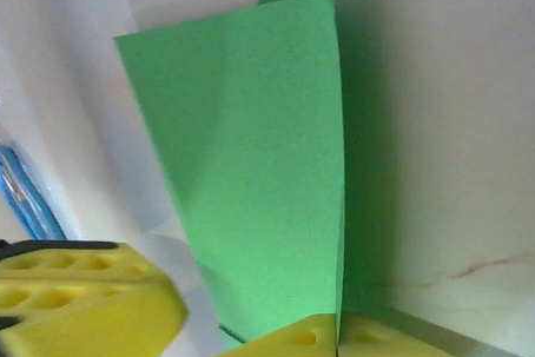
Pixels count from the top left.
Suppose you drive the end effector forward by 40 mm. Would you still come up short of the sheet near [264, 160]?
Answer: No
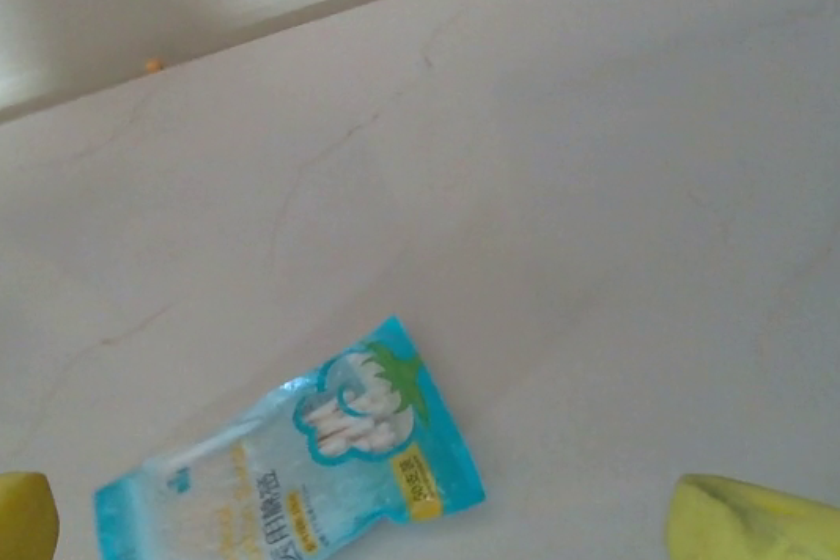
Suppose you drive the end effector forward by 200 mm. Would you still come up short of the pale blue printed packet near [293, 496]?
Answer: No
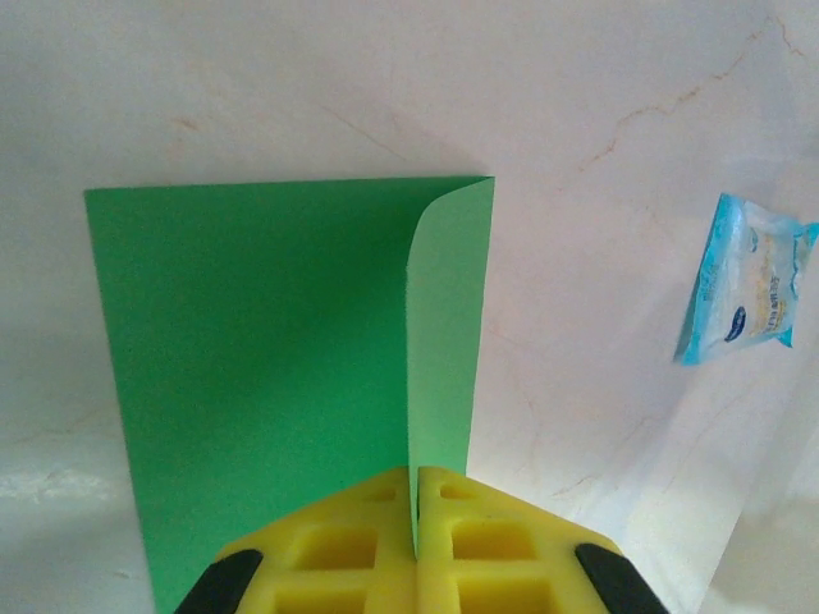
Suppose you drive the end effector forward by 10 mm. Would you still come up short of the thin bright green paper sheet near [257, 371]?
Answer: Yes
